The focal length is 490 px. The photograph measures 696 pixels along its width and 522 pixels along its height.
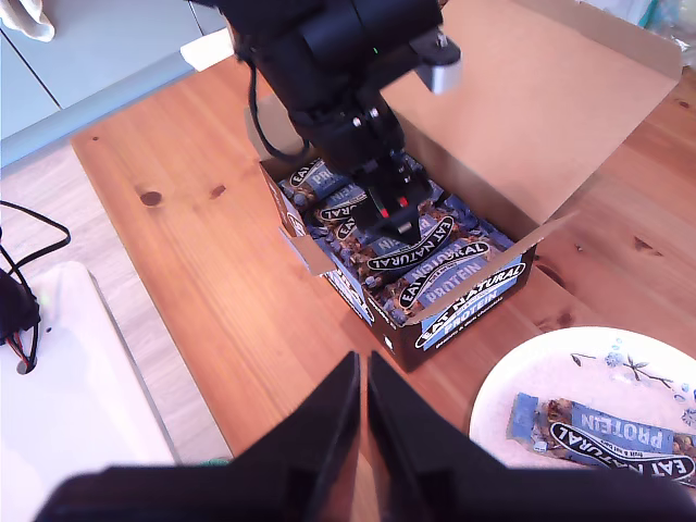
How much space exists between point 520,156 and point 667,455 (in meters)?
0.24

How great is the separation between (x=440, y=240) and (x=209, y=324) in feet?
0.79

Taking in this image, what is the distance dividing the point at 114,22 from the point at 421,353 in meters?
1.96

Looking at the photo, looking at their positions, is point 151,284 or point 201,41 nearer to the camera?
point 151,284

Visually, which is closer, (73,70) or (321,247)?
(321,247)

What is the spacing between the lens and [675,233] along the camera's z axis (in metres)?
0.47

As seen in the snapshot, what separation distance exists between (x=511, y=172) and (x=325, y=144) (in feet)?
0.55

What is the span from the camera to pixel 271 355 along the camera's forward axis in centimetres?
45.8

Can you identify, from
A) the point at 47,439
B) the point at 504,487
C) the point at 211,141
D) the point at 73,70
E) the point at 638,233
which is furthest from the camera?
the point at 73,70

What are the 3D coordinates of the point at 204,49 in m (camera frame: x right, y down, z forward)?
(-0.411, -0.585, 1.353)

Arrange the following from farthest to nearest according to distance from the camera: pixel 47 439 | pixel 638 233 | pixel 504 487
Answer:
pixel 638 233 > pixel 47 439 > pixel 504 487

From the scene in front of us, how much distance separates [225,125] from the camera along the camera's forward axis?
0.67m

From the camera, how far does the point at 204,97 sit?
0.72 metres

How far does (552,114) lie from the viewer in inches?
15.91

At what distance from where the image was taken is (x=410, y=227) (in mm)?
399

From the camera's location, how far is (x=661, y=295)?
1.427ft

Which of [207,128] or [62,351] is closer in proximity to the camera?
[62,351]

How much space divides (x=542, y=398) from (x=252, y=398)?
0.794 feet

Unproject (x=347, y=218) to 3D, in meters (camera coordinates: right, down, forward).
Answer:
(-0.008, -0.045, 0.491)

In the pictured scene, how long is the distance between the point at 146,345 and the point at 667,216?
1291mm

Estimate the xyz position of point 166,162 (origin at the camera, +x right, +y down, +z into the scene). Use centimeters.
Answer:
(-24.6, -13.2, 64.4)

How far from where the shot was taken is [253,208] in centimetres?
57.2

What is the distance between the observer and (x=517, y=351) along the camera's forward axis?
15.17 inches
